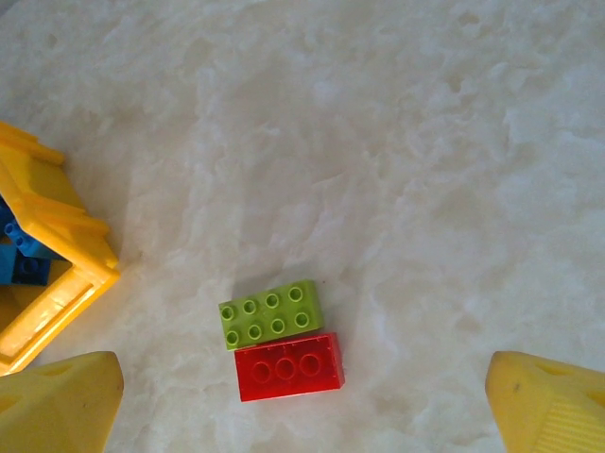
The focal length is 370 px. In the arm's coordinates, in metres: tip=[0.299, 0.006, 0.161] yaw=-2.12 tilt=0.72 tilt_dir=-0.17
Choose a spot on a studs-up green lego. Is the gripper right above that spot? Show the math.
Studs-up green lego: pixel (282, 311)
Spot straight below the gripper: (377, 332)
Offset right in the picture ≈ -0.056 m
Offset up in the picture ≈ 0.014 m
Picture right, in the arm's axes = (cos(yaw), sin(yaw)) = (cos(-2.12), sin(-2.12)) = (-0.522, -0.853)
Picture up, in the arm's axes = (-sin(yaw), cos(yaw)) = (0.853, -0.522)
Move = offset right × picture right + offset up × picture up = -0.056 × (-0.522, -0.853) + 0.014 × (0.853, -0.522) = (0.041, 0.040) m
Goal = tip + move = (0.299, 0.006) + (0.041, 0.040) = (0.340, 0.046) m
Length of the move = √(0.041² + 0.040²) = 0.057 m
Lined up (within 0.02 m)? 0.057 ≥ 0.02, so no
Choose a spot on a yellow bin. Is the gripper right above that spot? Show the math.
Yellow bin: pixel (36, 191)
Spot straight below the gripper: (377, 332)
Offset right in the picture ≈ -0.230 m
Offset up in the picture ≈ 0.101 m
Picture right, in the arm's axes = (cos(yaw), sin(yaw)) = (cos(-2.12), sin(-2.12)) = (-0.522, -0.853)
Picture up, in the arm's axes = (-sin(yaw), cos(yaw)) = (0.853, -0.522)
Move = offset right × picture right + offset up × picture up = -0.230 × (-0.522, -0.853) + 0.101 × (0.853, -0.522) = (0.206, 0.143) m
Goal = tip + move = (0.299, 0.006) + (0.206, 0.143) = (0.505, 0.149) m
Length of the move = √(0.206² + 0.143²) = 0.251 m
Lined up (within 0.02 m)? 0.251 ≥ 0.02, so no
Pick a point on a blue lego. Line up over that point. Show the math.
Blue lego: pixel (32, 249)
Spot straight below the gripper: (377, 332)
Offset right in the picture ≈ -0.251 m
Offset up in the picture ≈ 0.061 m
Picture right, in the arm's axes = (cos(yaw), sin(yaw)) = (cos(-2.12), sin(-2.12)) = (-0.522, -0.853)
Picture up, in the arm's axes = (-sin(yaw), cos(yaw)) = (0.853, -0.522)
Move = offset right × picture right + offset up × picture up = -0.251 × (-0.522, -0.853) + 0.061 × (0.853, -0.522) = (0.183, 0.182) m
Goal = tip + move = (0.299, 0.006) + (0.183, 0.182) = (0.482, 0.188) m
Length of the move = √(0.183² + 0.182²) = 0.258 m
Already lined up (within 0.02 m)? 0.258 ≥ 0.02, so no
